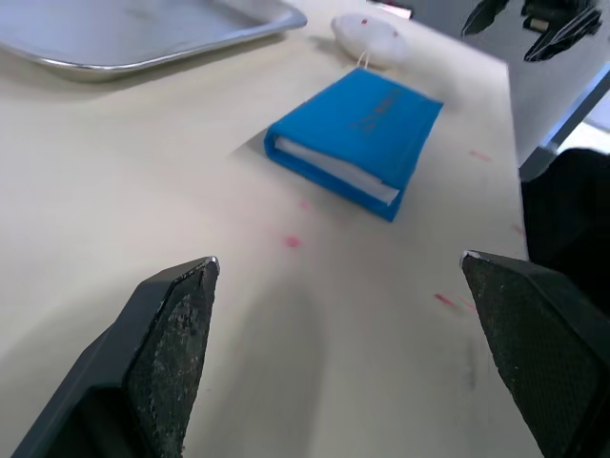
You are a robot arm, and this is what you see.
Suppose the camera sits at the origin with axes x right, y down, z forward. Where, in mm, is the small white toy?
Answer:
(68, -192, 379)
